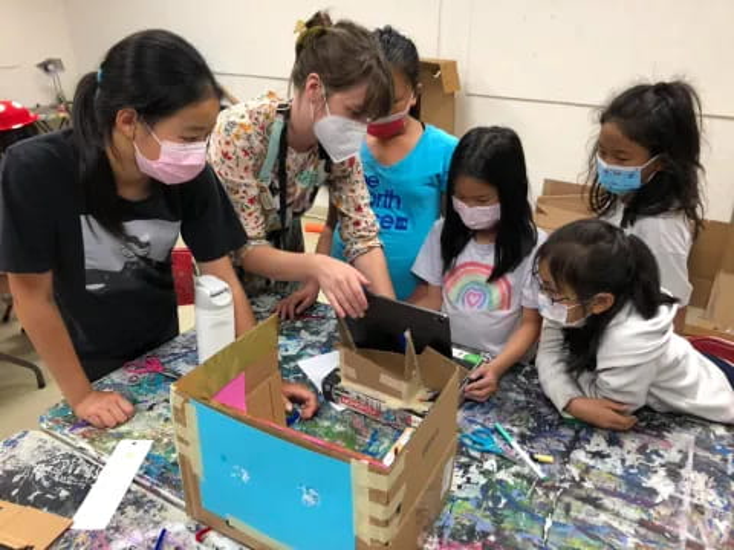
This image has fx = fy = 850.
depth of the white water bottle at column 213, row 315
(in cm)
=> That's 170cm.
The black tablet at column 395, row 327 is less than 310cm from camera, true? (Y/N)
=> Y
How far off is the white face mask at column 338, row 135 from whoever took this picture? (in cm)
=> Roughly 191cm.
How far is the blue face mask at column 620, row 176 from where the picture was taken? (in cm)
=> It's 209cm away.
